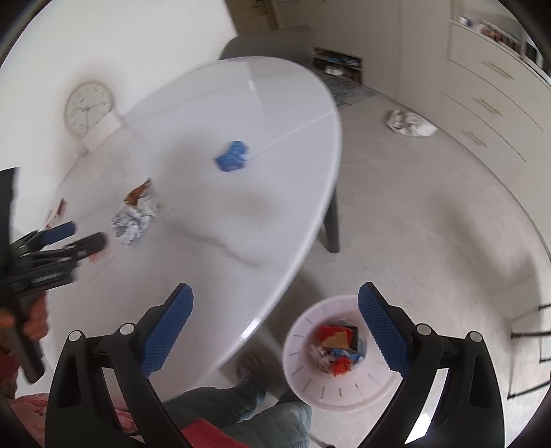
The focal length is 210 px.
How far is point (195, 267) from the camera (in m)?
0.247
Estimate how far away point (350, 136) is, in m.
1.306
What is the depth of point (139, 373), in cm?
4.6
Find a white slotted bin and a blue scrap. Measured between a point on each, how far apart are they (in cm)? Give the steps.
White slotted bin: at (353, 391), depth ≈ 35.6 cm
Blue scrap: at (234, 159), depth ≈ 29.2 cm
Offset in the image plane ≈ 53.0 cm
Depth offset = 35.6 - 29.2 = 6.4 cm
Total distance = √(offset in the image plane² + depth offset²) = √(53.0² + 6.4²) = 53.4 cm
